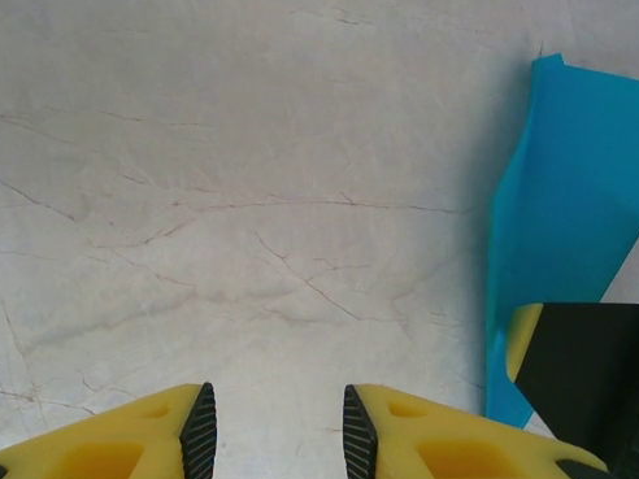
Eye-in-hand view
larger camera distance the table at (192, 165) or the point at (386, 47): the point at (386, 47)
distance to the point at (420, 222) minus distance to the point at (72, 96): 0.059 meters
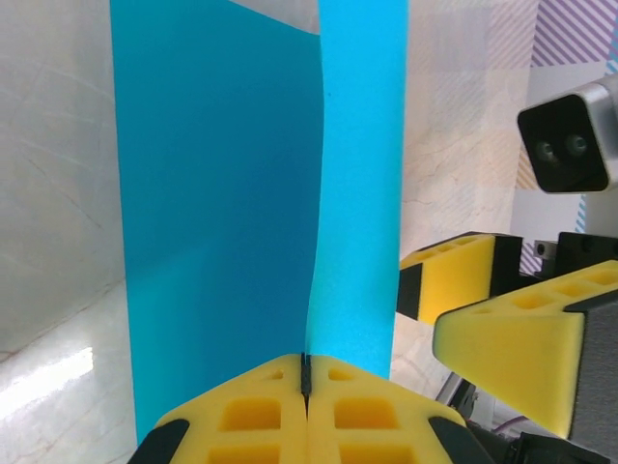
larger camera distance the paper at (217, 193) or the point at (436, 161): the point at (436, 161)
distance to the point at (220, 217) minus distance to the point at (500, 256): -0.063 meters
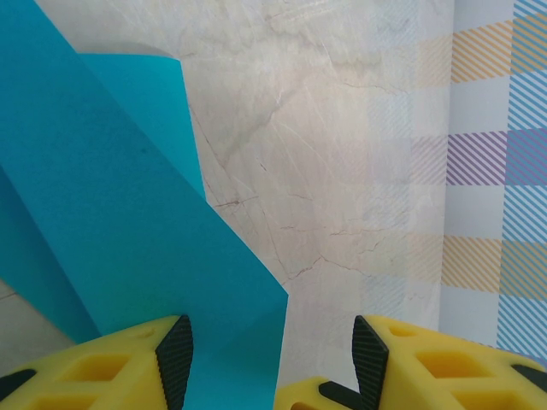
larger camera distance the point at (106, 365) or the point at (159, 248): the point at (159, 248)
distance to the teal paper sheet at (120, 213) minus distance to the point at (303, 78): -0.091 meters
